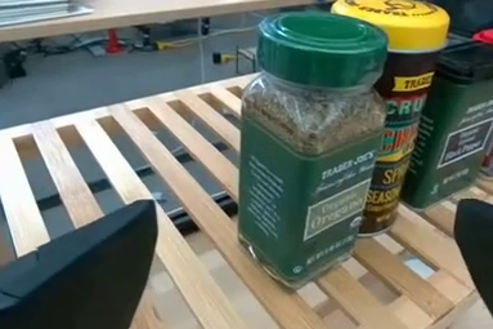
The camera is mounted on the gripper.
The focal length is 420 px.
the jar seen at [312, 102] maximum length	0.11 m
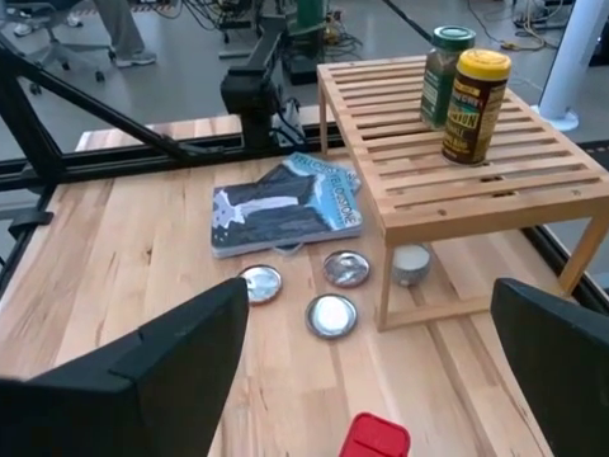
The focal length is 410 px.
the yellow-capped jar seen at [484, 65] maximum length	0.11 m
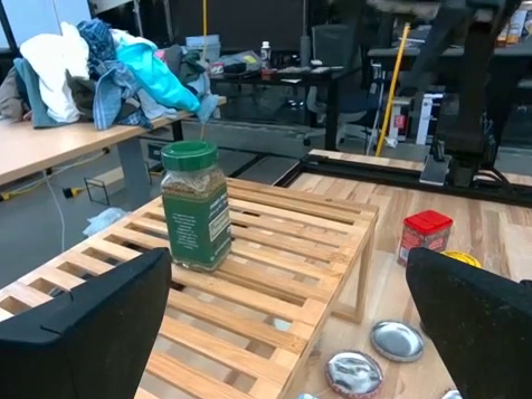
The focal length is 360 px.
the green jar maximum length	0.11 m
